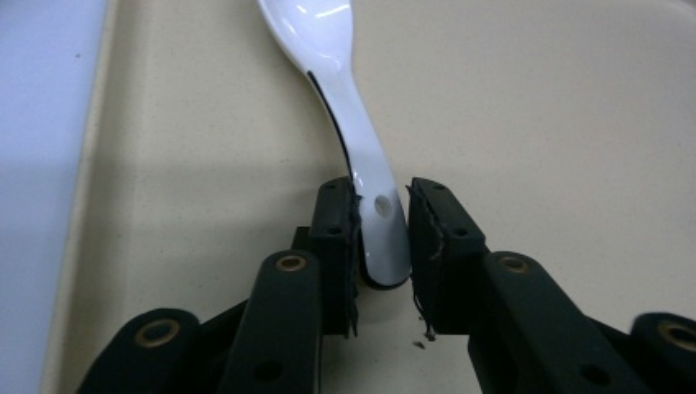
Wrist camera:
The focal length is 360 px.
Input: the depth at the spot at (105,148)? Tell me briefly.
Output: The spot at (105,148) lies at roughly 0.097 m from the camera.
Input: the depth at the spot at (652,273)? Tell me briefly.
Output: The spot at (652,273) lies at roughly 0.138 m from the camera.
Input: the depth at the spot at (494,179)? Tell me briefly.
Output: The spot at (494,179) lies at roughly 0.135 m from the camera.
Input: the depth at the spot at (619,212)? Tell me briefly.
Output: The spot at (619,212) lies at roughly 0.147 m from the camera.
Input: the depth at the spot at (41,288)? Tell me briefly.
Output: The spot at (41,288) lies at roughly 0.085 m from the camera.
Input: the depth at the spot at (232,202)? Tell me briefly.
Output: The spot at (232,202) lies at roughly 0.102 m from the camera.
